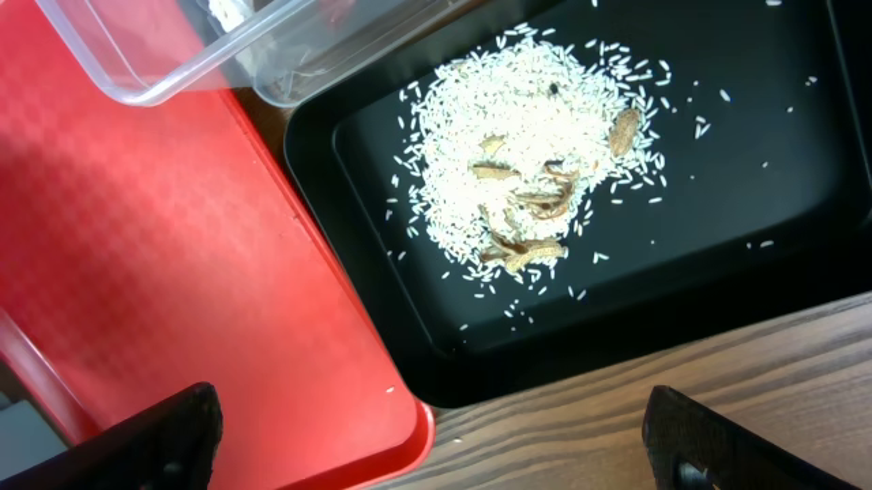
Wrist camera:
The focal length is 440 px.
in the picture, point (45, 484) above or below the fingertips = below
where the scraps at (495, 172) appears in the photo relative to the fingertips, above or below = above
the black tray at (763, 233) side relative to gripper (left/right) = right
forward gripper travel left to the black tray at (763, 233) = 141 mm
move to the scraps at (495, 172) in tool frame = right by 33 mm, then up by 7 mm, then forward by 162 mm
